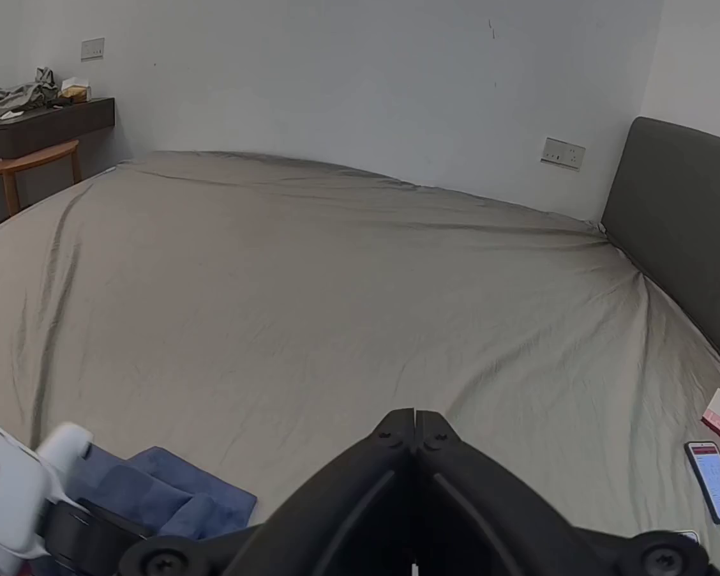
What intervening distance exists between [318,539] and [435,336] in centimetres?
56.7

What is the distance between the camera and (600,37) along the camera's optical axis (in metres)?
0.937

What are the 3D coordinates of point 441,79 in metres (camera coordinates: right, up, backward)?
(0.279, 0.760, -1.154)

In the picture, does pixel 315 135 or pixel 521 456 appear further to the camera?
pixel 315 135

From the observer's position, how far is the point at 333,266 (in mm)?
768

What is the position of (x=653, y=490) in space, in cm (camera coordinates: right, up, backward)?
(39.0, -29.5, -33.7)

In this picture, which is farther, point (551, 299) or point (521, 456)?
point (551, 299)

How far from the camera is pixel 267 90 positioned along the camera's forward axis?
1.265m

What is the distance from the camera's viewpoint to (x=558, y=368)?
0.556 metres

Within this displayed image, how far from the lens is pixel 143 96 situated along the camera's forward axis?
4.341ft

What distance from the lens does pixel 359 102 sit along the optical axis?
4.088 feet

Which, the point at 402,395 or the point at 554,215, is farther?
the point at 554,215

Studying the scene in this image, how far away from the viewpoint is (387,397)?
48.7cm

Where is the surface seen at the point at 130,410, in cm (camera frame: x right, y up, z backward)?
(-30.4, -16.1, -40.5)

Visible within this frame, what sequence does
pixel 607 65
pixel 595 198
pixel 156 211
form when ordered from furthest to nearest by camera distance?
1. pixel 595 198
2. pixel 607 65
3. pixel 156 211

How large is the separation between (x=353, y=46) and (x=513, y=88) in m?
0.616

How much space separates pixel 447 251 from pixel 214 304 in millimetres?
568

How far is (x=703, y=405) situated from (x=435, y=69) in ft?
4.270

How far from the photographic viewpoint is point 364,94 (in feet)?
4.026

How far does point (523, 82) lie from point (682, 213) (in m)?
0.738

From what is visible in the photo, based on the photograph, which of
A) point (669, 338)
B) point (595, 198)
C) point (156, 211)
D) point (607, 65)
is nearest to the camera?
point (669, 338)

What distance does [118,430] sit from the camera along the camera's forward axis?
0.376m

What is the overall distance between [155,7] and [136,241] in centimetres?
119.9
